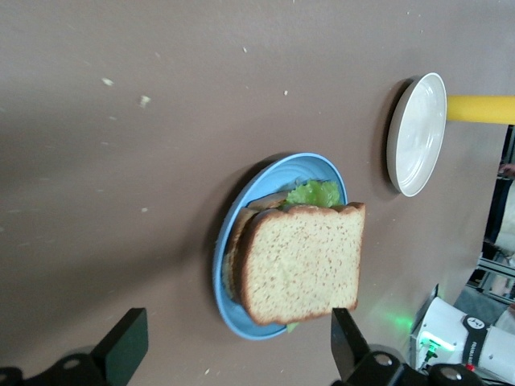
- The blue plate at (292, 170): how far in front of the fingers, along the direction the hand points? A rough figure will do. Spell it out.
- Seventeen centimetres.
- What's the remaining forward stroke to the slice at (299, 253)? A rough figure will do. Spell it out.
- Thirteen centimetres.
- Tell me the horizontal and vertical moves to align the end effector with the blue plate. A rough figure will do. Spell it out.
- Four centimetres to the right and seven centimetres up.
- Align with the slice at (299, 253): left or right?
- Right.
